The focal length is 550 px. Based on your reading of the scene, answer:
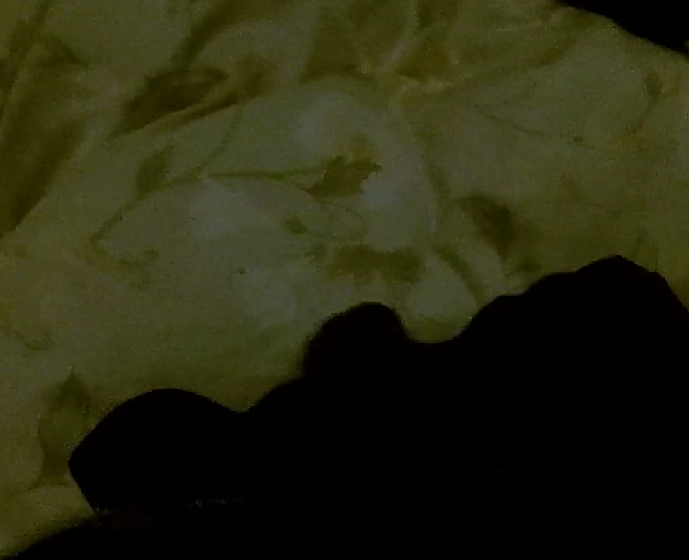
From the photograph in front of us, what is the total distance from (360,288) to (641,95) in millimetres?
196

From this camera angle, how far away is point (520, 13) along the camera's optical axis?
0.289 meters

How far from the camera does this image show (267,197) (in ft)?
0.764

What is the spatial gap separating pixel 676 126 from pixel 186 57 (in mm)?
264

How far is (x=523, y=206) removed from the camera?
10.25 inches

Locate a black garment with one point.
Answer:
[501, 422]

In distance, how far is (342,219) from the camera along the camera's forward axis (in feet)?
0.787

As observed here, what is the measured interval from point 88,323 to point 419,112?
0.626 feet

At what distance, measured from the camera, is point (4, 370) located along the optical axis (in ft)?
0.643

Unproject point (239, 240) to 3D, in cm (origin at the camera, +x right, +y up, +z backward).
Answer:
(-4.3, 1.7, -22.3)

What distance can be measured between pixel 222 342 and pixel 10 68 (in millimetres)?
180

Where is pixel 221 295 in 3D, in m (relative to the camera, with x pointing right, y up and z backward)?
(-0.049, -0.006, -0.213)

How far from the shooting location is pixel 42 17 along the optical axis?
0.227 metres

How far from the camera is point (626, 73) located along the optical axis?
0.870ft

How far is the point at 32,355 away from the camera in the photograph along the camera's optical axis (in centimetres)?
19.8
